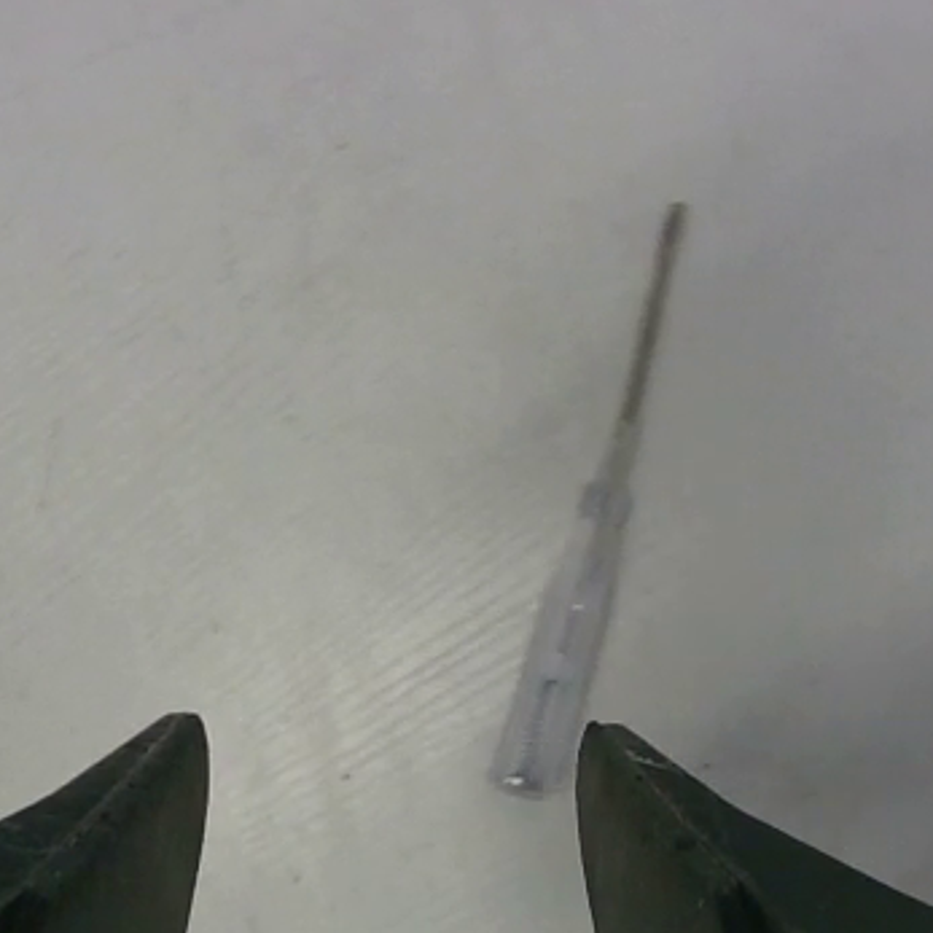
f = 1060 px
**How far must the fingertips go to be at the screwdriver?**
96 mm

